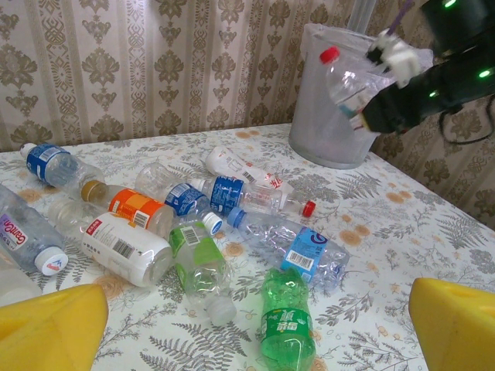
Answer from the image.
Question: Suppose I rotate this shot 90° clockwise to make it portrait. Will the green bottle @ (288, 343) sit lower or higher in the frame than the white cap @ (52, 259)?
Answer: Lower

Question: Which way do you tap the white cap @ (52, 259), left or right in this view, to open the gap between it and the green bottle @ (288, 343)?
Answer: Left

